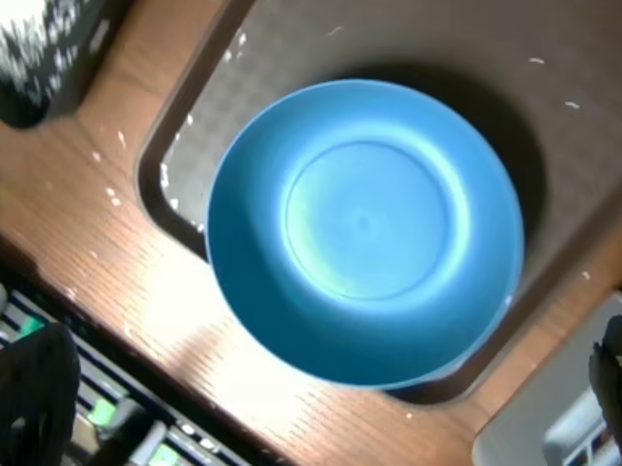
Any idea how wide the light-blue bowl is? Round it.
20 cm
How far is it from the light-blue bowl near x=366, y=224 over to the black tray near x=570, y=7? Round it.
20 cm
